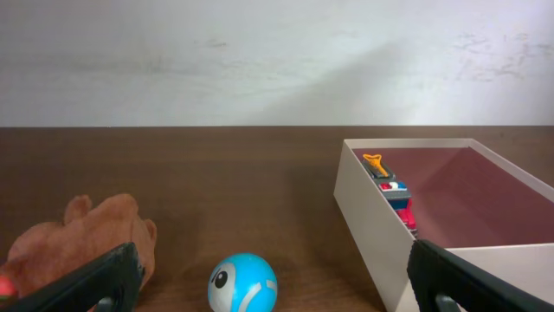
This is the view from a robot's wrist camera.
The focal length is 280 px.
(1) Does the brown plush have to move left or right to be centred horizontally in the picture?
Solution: Right
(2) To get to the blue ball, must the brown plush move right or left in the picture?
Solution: Right
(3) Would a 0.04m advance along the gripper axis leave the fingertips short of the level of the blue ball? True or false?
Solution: True
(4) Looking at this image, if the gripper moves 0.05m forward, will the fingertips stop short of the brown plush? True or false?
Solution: True
